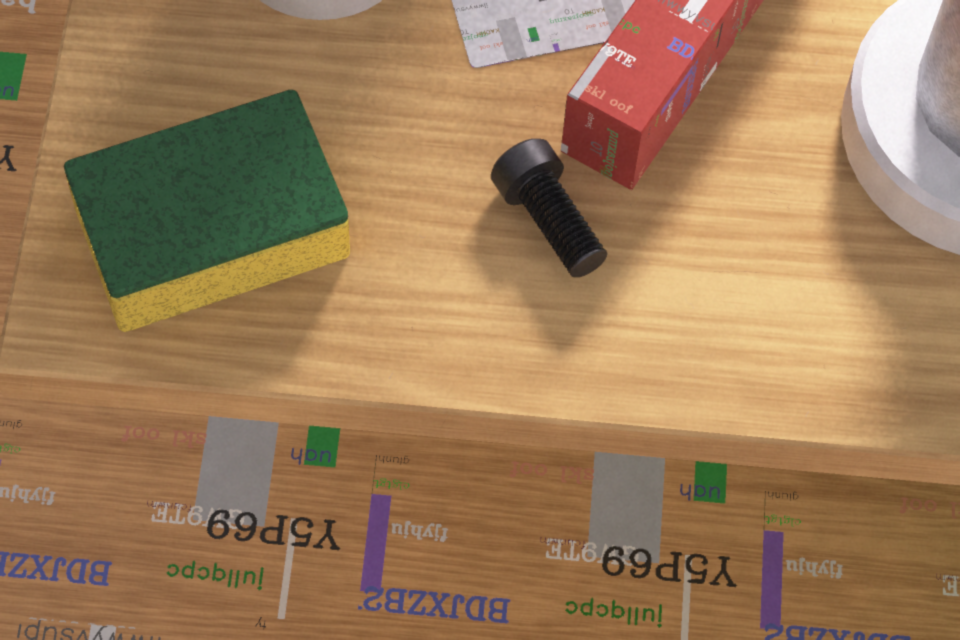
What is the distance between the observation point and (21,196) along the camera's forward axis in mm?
1847

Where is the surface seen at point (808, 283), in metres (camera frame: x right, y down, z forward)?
(0.148, -0.016, 1.031)

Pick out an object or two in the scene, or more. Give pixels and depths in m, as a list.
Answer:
- bolt [548,203]: 1.020 m

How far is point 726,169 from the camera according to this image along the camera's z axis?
1.06 meters

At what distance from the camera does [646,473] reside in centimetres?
175.4

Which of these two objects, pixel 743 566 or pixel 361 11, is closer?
pixel 361 11

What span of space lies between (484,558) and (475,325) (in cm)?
72.4

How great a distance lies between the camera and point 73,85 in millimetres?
1067

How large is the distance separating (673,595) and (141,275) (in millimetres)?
818

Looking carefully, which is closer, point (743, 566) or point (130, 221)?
point (130, 221)

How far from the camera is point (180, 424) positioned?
5.781 feet

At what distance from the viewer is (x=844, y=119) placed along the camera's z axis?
3.467ft

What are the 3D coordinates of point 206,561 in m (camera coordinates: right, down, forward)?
(-0.204, 0.180, 1.713)

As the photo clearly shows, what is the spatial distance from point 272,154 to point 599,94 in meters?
0.15

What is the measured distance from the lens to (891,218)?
1042 millimetres

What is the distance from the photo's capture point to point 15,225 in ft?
6.02

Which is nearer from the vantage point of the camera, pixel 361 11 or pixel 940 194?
pixel 940 194

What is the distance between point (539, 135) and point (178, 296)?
18.7 cm
